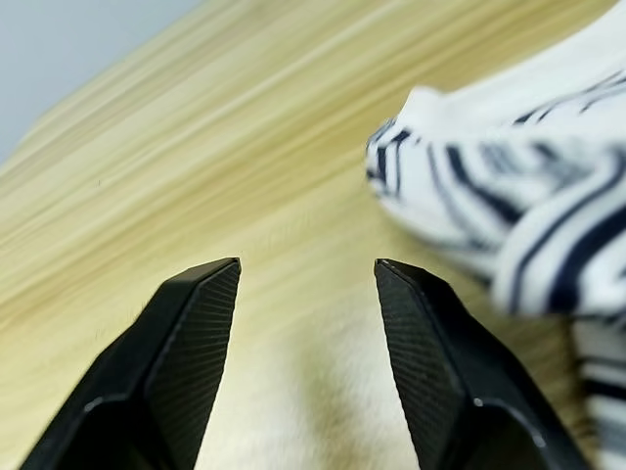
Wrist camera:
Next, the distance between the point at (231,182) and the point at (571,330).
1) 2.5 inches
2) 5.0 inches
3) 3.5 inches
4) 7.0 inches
4
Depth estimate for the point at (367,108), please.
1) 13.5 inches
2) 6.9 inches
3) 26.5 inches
2
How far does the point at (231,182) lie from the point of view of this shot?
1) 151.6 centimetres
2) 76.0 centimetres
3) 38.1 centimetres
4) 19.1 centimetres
4
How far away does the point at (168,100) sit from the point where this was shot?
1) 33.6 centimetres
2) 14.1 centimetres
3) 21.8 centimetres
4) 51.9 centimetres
1
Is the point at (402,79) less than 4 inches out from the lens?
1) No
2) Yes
1
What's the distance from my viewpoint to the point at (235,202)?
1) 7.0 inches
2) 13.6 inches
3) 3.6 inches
1
